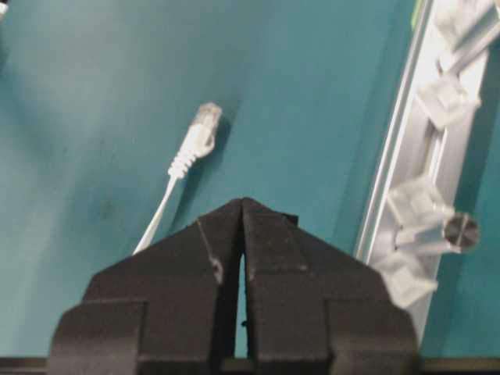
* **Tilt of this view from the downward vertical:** 12 degrees
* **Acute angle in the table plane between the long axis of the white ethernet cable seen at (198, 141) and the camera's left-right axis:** 67 degrees
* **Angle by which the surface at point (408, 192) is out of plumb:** 75 degrees
